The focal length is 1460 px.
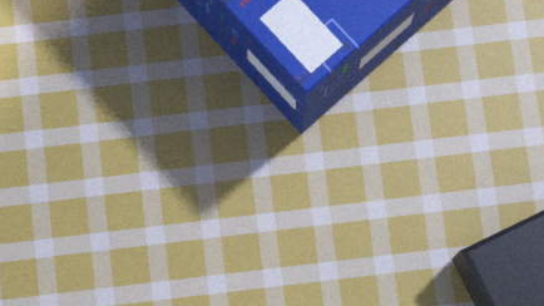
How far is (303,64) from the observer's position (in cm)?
52.4

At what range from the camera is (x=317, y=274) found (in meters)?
0.580

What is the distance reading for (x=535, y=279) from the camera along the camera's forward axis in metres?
0.548

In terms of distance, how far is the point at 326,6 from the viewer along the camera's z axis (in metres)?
0.529

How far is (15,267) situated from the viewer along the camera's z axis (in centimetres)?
57.9

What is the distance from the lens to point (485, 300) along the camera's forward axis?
21.61 inches

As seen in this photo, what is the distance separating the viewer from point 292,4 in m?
0.529

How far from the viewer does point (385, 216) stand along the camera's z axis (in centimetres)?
58.4
